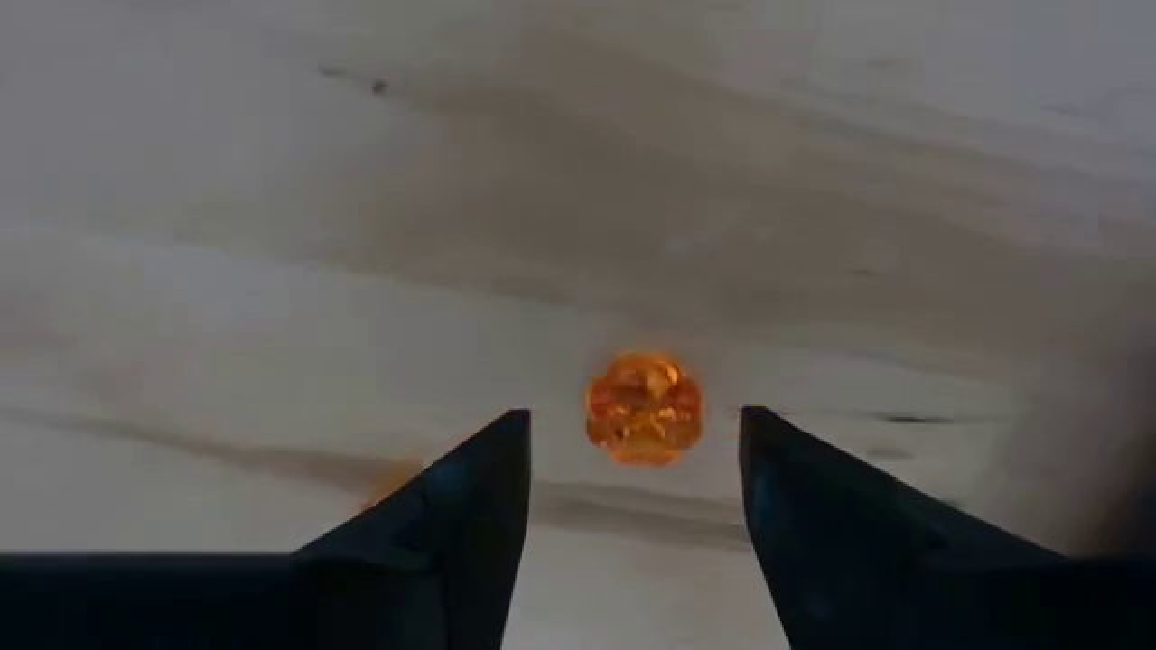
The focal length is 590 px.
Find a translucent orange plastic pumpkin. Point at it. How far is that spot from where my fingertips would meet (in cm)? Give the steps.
Where the fingertips would meet: at (639, 429), depth ≈ 10.9 cm
Translucent orange plastic pumpkin: at (645, 407), depth ≈ 11.4 cm
Ahead = object depth − fingertip depth = 11.4 − 10.9 = 0.5 cm
Right of the fingertips ≈ 0.2 cm
Down from the fingertips ≈ -0.3 cm
Distance = √(ahead² + right² + down²) = √(0.5² + 0.2² + (-0.3)²) = 0.6 cm
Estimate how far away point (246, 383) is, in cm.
12.4
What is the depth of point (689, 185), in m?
0.10
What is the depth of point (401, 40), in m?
0.09
